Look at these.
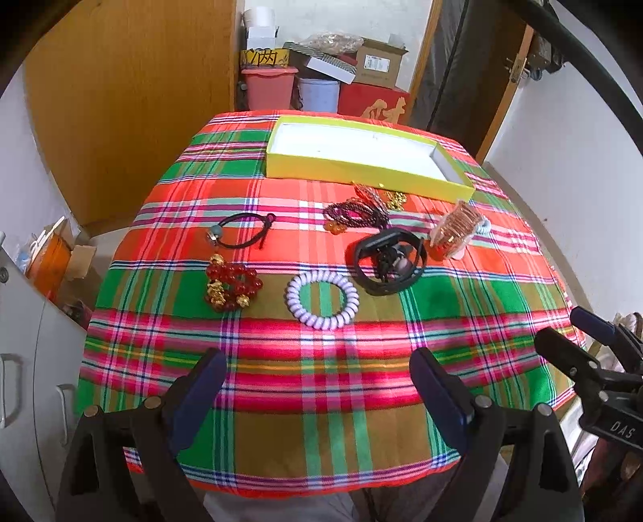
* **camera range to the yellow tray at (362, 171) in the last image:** 26.5 cm.
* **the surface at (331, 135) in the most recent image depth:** 36.0 cm.
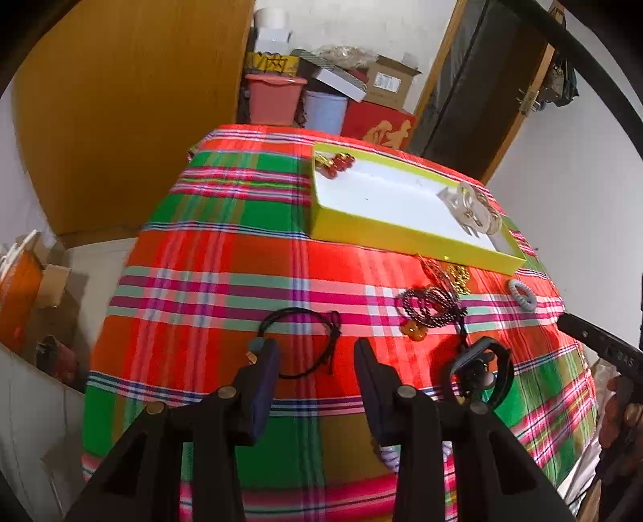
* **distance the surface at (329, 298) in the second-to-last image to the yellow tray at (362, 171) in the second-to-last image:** 16.5 cm.
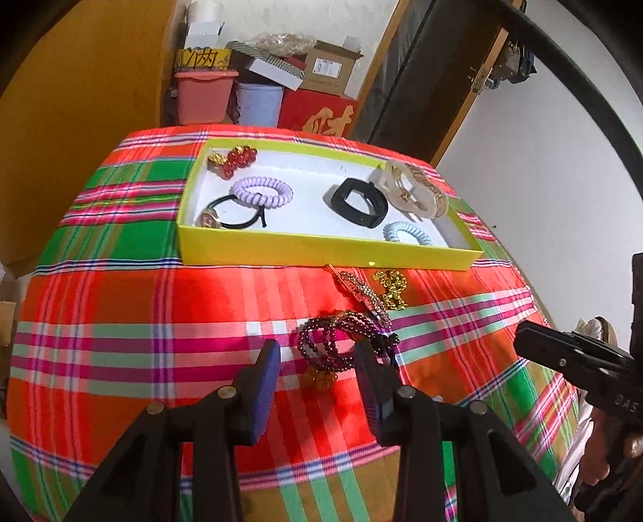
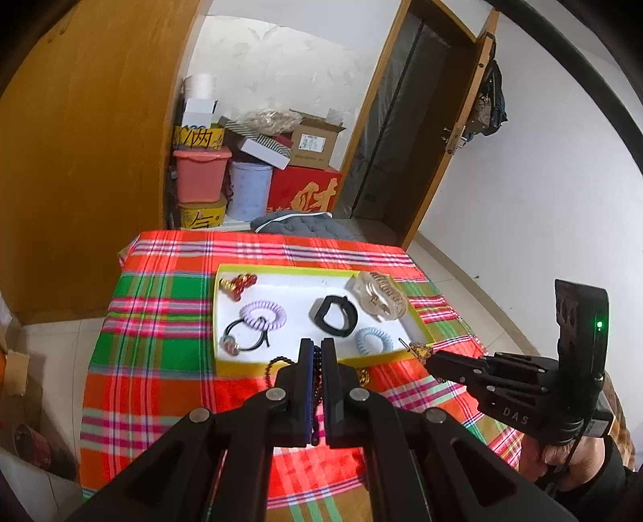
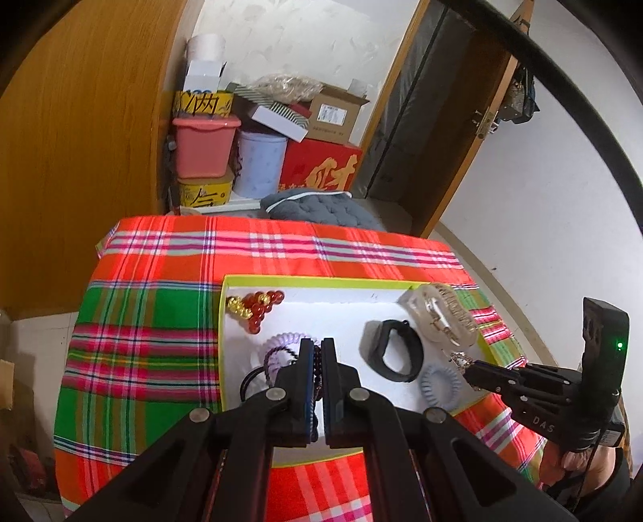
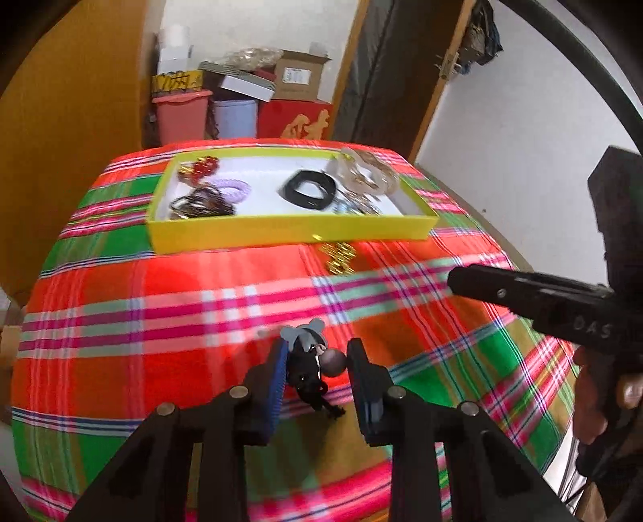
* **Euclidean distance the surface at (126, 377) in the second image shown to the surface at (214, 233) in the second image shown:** 13.0 cm.
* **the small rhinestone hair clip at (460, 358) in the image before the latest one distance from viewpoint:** 21.1 cm.
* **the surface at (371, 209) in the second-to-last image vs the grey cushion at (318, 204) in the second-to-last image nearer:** The grey cushion at (318, 204) in the second-to-last image.
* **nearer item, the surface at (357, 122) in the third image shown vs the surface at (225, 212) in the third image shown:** The surface at (225, 212) in the third image shown.
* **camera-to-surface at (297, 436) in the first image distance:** 13.0 cm.
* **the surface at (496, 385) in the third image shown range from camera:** 16.1 cm.
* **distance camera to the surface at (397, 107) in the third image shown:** 148.5 cm.
